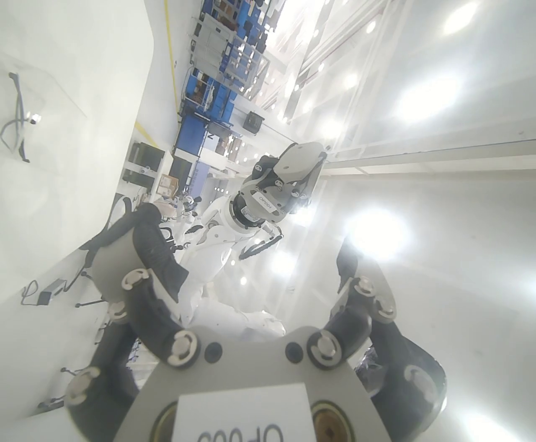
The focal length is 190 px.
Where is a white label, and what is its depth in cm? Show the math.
Location: (276, 413)
Opposite edges: (176, 412), (310, 412)
Span in pixels = 310 - 176 = 134 px
Physical span: about 3.4 cm
Depth = focal length * physical span / span in pixels = 190 * 3.4 / 134 = 4.8 cm
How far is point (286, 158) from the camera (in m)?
0.197
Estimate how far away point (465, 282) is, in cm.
340.3
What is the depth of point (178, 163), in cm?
301.2
